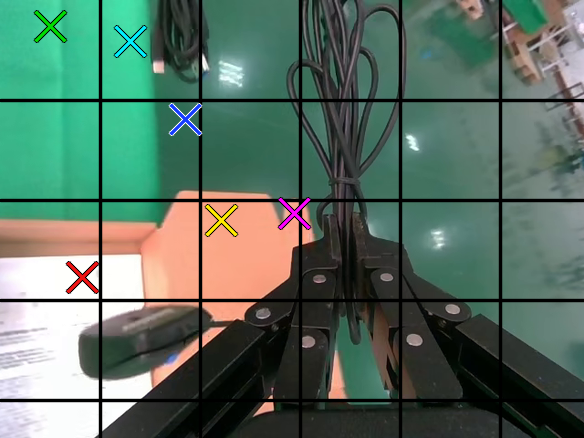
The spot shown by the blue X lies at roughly 63cm from the camera.
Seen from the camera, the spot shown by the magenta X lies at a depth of 60cm.
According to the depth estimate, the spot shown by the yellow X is 52cm from the camera.
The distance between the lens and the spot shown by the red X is 46cm.
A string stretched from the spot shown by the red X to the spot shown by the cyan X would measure 37cm.
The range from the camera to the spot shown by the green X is 54cm.
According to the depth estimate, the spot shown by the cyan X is 62cm from the camera.
